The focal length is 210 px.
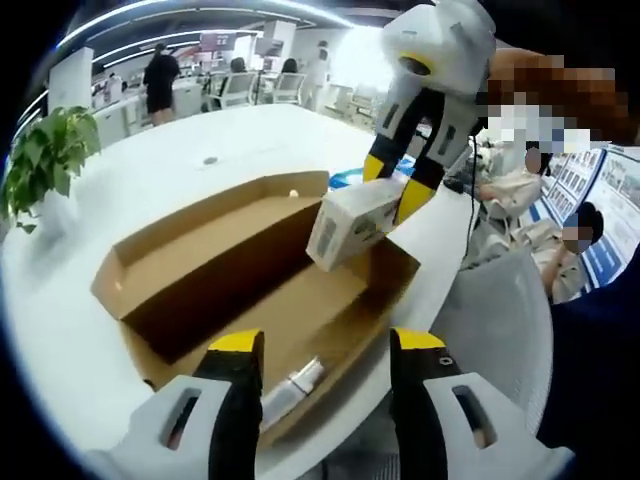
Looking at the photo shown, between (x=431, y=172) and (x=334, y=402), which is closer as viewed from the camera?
(x=431, y=172)

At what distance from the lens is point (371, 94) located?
3.71 m

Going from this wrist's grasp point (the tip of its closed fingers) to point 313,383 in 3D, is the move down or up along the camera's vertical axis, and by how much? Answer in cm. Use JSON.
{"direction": "down", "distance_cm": 9.5}

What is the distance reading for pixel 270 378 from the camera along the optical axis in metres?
0.19

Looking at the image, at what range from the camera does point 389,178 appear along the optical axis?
0.612 ft

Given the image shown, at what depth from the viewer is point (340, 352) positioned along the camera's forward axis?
22.4cm

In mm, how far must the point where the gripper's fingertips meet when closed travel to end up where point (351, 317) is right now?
150

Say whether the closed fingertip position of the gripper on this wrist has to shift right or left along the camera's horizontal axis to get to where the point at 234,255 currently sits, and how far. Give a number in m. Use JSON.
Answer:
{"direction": "left", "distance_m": 0.094}

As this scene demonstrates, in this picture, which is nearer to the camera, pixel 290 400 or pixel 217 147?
pixel 290 400

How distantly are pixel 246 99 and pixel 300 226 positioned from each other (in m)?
2.84

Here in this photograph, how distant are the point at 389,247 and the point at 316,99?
12.416 feet

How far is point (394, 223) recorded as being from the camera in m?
0.18

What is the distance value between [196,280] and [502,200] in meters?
1.87

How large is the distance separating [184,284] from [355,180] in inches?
15.11

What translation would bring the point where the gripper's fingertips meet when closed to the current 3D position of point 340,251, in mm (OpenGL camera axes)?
(11, 41, -25)

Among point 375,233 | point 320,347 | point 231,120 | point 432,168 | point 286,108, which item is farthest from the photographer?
point 286,108

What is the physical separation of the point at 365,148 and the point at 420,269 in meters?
0.54

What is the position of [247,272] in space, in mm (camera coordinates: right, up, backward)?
(-94, -40, -232)

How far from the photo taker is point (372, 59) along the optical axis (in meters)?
3.36

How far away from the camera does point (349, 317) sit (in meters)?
0.26

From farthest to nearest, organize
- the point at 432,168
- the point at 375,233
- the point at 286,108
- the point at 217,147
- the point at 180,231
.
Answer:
1. the point at 286,108
2. the point at 217,147
3. the point at 180,231
4. the point at 375,233
5. the point at 432,168

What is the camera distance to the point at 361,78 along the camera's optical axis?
3647mm

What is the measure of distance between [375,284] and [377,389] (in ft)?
0.48

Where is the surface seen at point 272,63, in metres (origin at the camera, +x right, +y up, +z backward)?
(-0.976, 3.064, -2.670)

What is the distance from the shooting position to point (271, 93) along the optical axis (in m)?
2.53

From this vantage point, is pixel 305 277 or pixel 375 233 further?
pixel 305 277

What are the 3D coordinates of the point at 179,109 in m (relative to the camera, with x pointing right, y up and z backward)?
(-1.990, 1.721, -1.903)
